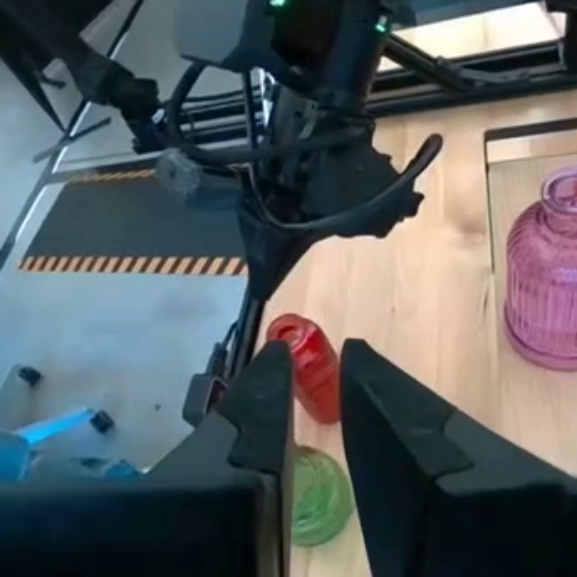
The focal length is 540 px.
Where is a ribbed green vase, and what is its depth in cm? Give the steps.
Pixel: (321, 495)
Opposite edges: (322, 453), (322, 542)
Apparent span = 542 - 453 = 89 px
Physical span ~ 6.8 cm
Depth = focal length * physical span / apparent span = 540 * 6.8 / 89 = 41.3 cm
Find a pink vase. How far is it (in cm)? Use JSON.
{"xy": [576, 244], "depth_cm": 27.0}
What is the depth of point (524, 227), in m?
0.284
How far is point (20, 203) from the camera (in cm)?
245.0
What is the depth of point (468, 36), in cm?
73.9
